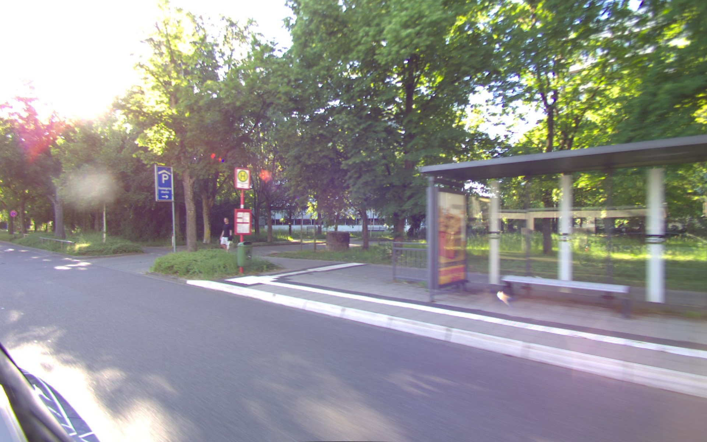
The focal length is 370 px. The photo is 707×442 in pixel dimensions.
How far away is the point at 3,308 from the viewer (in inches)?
278

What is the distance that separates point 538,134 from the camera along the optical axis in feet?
64.3

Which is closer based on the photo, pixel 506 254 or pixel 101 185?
pixel 506 254

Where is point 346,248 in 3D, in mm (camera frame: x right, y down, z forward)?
(-72, 1384, 18418)

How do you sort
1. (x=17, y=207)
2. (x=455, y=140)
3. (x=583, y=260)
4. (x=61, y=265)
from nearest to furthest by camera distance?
1. (x=455, y=140)
2. (x=583, y=260)
3. (x=61, y=265)
4. (x=17, y=207)

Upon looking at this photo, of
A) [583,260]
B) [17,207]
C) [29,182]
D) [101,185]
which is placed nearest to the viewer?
[583,260]

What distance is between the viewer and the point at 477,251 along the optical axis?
18522mm

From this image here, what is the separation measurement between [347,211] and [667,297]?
12.1 meters

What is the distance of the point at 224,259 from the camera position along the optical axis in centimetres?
1146

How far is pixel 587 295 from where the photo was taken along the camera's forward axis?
281 inches

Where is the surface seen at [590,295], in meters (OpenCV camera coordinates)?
(4.69, 1.43, 7.09)

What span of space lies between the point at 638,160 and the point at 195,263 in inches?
446

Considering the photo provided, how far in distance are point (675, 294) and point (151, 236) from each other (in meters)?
31.8

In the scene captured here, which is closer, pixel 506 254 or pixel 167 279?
pixel 167 279

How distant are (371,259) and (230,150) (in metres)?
6.74

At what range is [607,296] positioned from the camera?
6.12 meters

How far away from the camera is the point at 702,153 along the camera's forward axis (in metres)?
5.14

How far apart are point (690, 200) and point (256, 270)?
1247 cm

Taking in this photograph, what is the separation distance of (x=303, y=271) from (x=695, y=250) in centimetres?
1641

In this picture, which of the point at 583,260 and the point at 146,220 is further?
the point at 146,220

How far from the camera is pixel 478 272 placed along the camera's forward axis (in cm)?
1063

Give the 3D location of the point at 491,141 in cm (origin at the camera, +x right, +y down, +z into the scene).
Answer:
(567, -301, 1447)

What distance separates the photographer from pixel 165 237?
3027 cm
